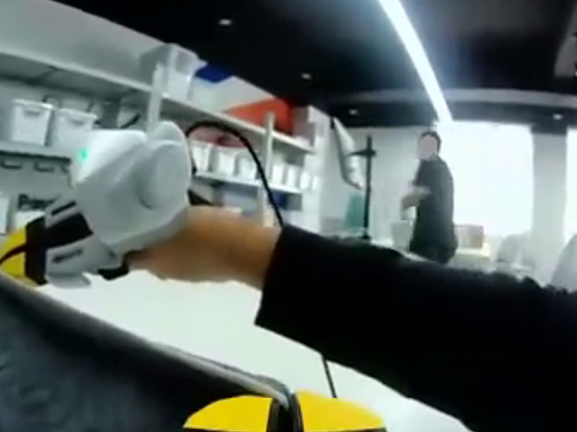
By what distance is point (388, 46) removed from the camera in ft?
11.415

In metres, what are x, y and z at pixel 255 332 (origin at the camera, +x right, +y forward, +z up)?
(-0.060, 0.630, -0.209)

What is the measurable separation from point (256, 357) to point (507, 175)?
18.487 ft

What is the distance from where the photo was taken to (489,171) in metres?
5.038

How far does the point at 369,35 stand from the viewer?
3.276m

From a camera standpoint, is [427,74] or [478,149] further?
[478,149]

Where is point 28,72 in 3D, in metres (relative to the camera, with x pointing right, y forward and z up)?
(-1.698, 1.793, 0.970)

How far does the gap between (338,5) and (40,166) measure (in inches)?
109.95

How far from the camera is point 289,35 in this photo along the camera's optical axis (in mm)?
3331

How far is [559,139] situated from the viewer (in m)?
4.384

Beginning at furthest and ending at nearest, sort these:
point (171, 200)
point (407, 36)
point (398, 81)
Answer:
point (398, 81) → point (407, 36) → point (171, 200)

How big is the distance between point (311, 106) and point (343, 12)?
246.4 cm

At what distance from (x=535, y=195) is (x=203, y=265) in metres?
5.832

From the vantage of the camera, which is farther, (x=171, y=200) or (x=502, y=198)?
(x=502, y=198)

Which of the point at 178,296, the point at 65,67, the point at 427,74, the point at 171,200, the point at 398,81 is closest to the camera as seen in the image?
the point at 171,200

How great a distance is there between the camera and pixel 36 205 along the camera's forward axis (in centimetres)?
223.6

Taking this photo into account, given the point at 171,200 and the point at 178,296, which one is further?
the point at 178,296

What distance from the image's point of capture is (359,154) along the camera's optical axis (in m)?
2.154

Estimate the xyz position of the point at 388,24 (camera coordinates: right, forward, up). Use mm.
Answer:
(965, 3054, 1847)

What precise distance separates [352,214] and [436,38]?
252.3 centimetres

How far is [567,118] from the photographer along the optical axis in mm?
4210

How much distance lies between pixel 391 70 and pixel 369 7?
1.392m

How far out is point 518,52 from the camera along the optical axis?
3.173m
